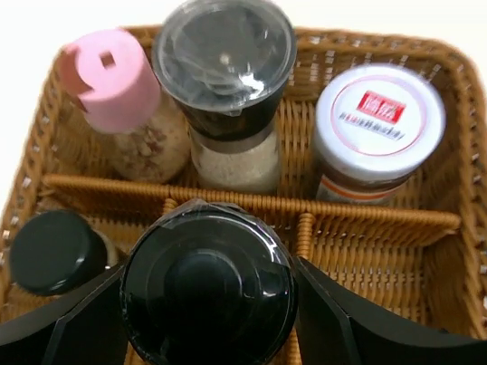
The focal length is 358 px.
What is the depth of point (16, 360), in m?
0.06
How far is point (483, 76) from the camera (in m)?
0.29
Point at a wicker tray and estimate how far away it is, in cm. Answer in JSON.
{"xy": [369, 222], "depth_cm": 21.2}
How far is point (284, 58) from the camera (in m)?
0.15
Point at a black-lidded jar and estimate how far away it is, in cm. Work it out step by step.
Position in the image: (209, 272)
Opposite edges: (136, 244), (282, 347)
Span in the image = sqrt((282 - 136)**2 + (347 - 244)**2) = 179 px
True span ~ 5.5 cm
Distance = focal length * true span / span in the image = 358 * 5.5 / 179 = 11.0 cm
